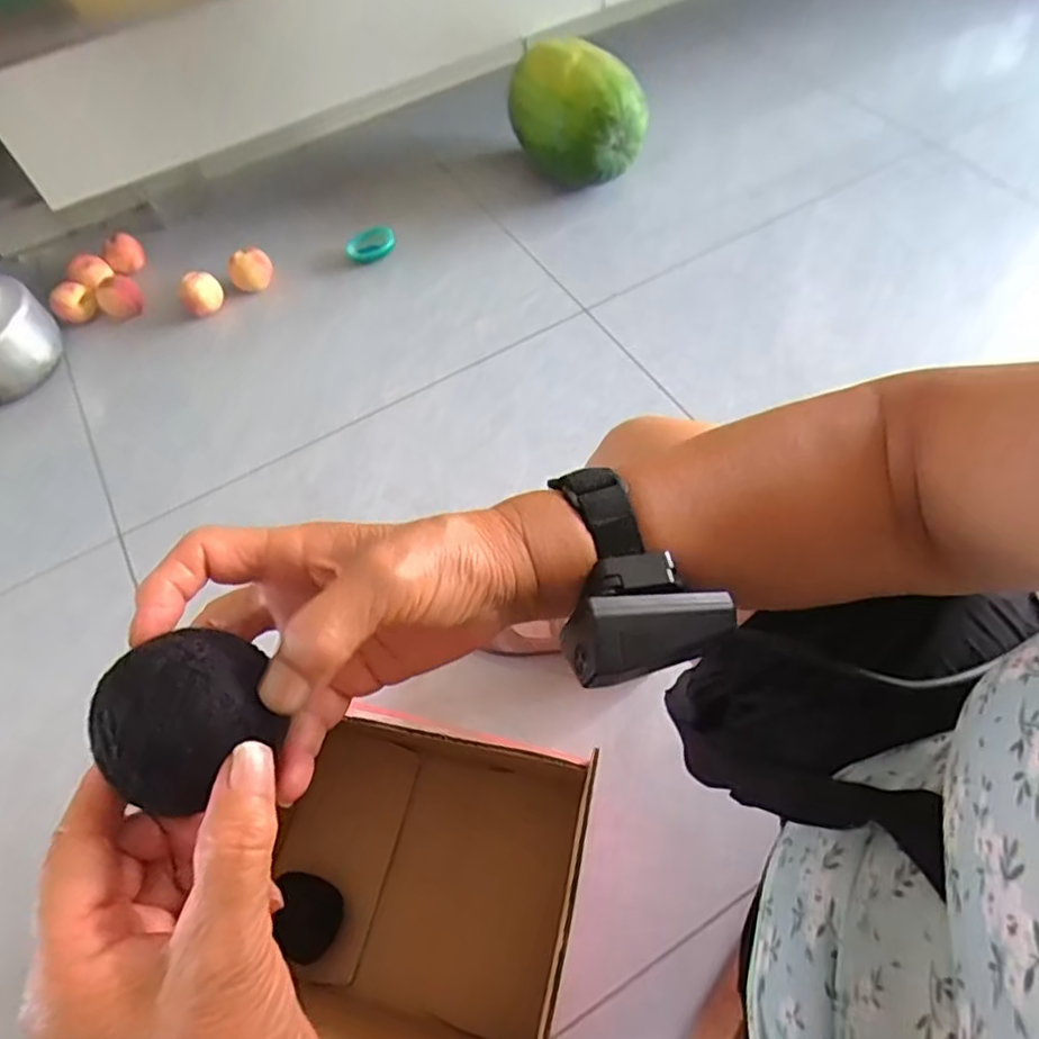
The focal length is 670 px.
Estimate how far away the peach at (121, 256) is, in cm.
125.9
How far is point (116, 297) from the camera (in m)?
1.165
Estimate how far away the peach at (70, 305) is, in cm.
119.2
